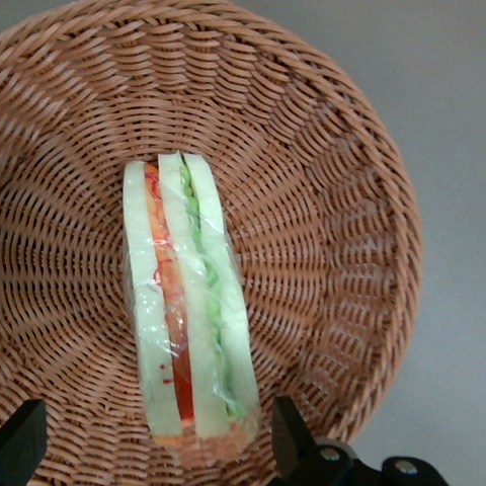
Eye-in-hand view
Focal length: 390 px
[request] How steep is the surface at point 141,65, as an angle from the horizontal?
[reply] approx. 60°
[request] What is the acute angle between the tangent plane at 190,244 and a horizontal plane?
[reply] approx. 45°
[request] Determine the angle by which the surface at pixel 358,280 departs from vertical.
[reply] approx. 26°
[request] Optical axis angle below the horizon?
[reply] approx. 79°
